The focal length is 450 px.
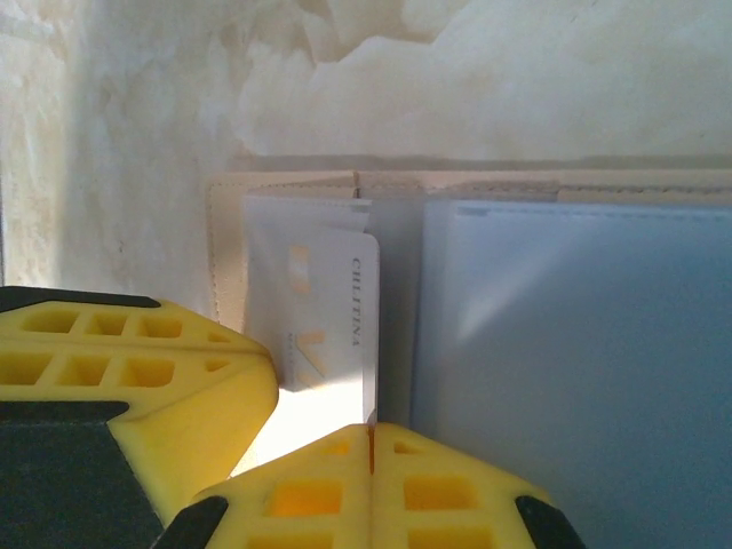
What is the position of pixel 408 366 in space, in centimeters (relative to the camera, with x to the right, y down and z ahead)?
(1.0, 2.0, 10.3)

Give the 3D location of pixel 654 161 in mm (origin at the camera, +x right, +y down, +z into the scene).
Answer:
(44, -18, 69)

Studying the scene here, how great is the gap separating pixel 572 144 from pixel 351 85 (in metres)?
0.054

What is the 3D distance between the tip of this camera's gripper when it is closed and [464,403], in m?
0.022

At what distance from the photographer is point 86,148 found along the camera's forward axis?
0.218 m

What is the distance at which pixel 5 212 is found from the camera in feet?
1.086

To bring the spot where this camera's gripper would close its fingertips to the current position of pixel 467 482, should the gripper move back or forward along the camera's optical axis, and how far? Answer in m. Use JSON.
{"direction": "back", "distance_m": 0.024}

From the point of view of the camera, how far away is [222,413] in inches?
3.94

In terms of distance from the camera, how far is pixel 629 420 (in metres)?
0.074

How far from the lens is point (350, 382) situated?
101 mm

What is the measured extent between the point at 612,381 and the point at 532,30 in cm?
6.2

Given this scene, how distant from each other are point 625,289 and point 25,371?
0.381 feet

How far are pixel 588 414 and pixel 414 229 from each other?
4.9 cm

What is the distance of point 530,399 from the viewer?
0.278ft

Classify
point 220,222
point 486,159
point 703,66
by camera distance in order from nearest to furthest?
1. point 703,66
2. point 486,159
3. point 220,222

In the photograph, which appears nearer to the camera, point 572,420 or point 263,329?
point 572,420

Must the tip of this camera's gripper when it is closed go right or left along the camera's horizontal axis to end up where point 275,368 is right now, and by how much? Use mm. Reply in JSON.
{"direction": "left", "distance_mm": 25}

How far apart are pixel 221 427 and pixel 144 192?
120 mm

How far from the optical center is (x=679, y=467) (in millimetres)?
70

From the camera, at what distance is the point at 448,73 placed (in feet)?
0.294

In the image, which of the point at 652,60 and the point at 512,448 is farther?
the point at 512,448

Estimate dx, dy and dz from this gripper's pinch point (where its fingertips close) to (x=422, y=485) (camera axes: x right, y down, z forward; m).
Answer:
(0.008, -0.003, -0.022)

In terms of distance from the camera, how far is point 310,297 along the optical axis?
108 mm

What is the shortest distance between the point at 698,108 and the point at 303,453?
8.1cm

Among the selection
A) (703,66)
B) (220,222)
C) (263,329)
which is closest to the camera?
(703,66)

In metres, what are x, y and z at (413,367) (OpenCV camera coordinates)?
(0.011, 0.020, 0.102)
